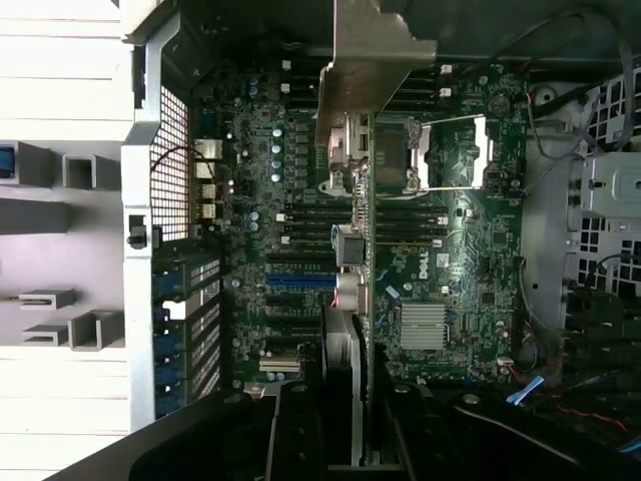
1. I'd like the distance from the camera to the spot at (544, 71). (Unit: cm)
About 37.4 cm from the camera.
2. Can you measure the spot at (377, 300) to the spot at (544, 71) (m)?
Looks like 0.271 m.
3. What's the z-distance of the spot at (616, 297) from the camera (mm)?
The spot at (616, 297) sits about 307 mm away.
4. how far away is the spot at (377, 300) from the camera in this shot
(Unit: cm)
Roughly 38.1 cm.
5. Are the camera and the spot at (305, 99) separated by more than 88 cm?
No.
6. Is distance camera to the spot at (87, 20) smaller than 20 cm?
No.
